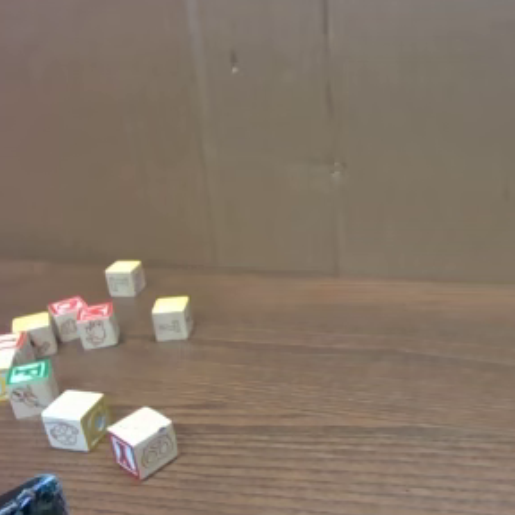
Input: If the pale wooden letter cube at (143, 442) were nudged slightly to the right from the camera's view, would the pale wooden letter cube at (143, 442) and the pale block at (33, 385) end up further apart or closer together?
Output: further apart
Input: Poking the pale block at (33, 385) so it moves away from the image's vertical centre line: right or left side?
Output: right
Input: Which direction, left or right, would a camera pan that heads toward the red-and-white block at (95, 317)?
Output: left
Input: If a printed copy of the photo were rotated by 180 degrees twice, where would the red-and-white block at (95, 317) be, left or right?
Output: left
